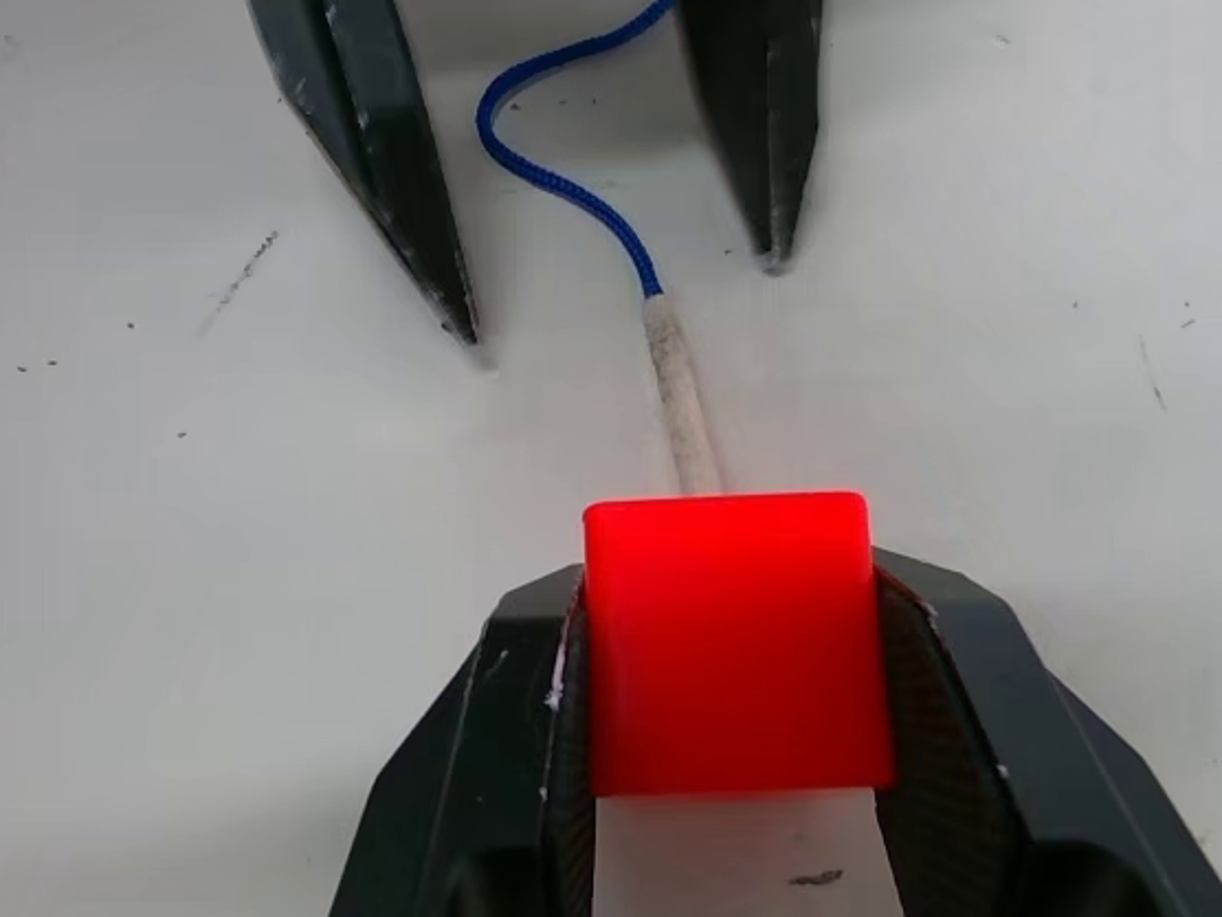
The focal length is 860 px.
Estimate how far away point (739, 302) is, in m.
0.124
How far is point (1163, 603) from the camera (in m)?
0.109
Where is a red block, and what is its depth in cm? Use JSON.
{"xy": [739, 638], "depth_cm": 8.3}
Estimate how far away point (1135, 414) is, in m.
0.119
